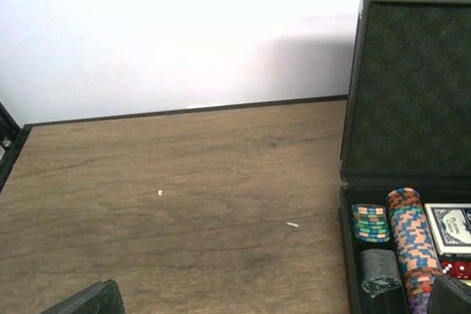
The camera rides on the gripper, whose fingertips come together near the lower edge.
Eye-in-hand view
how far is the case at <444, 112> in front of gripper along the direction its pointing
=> 297 millimetres
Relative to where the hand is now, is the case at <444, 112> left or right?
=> right
